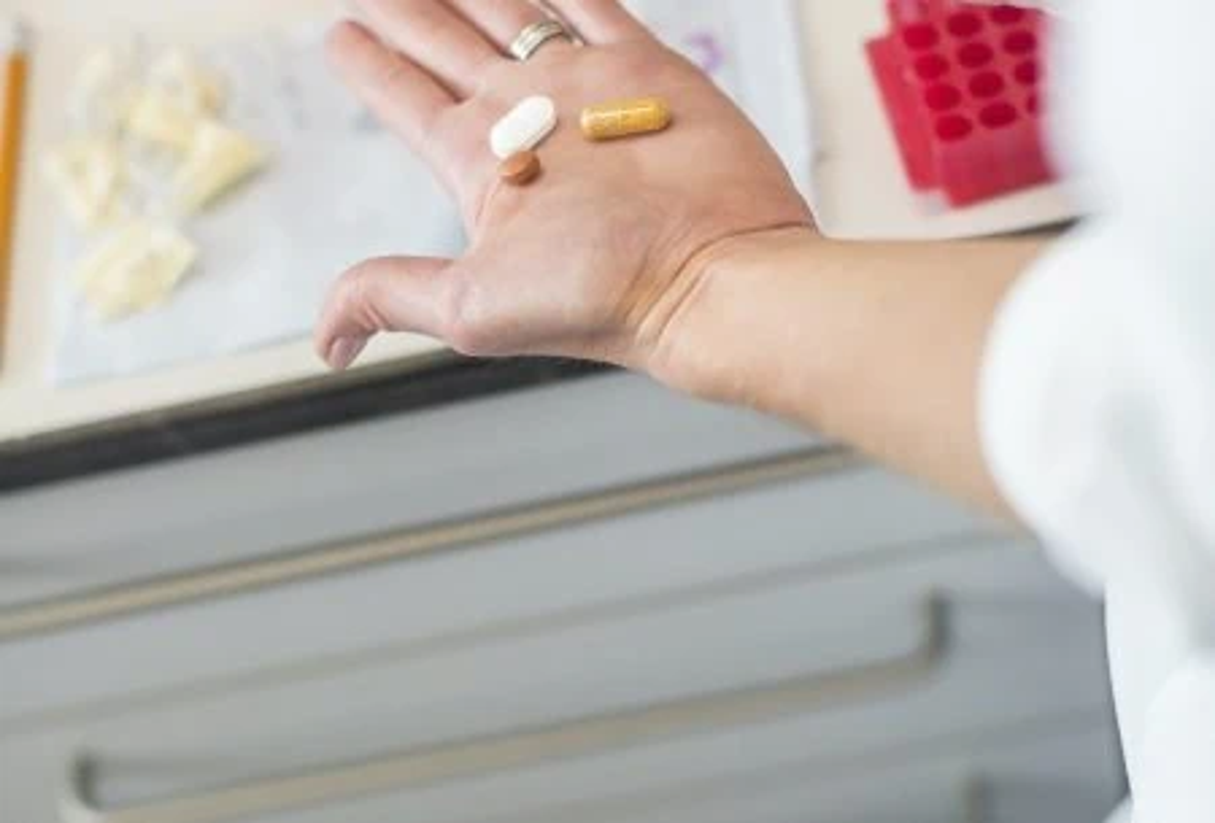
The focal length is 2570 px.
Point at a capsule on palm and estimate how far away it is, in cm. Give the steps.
Position in the image: (625, 120)
Edges: (584, 125), (670, 114)
Apparent span = √((670 − 584)² + (125 − 114)²) = 87 px
Actual span ≈ 2.1 cm
Depth = focal length × actual span / apparent span = 2570 × 2.1 / 87 = 62.0 cm
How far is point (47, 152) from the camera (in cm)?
75.5
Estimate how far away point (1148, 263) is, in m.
0.429
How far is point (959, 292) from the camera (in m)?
0.502
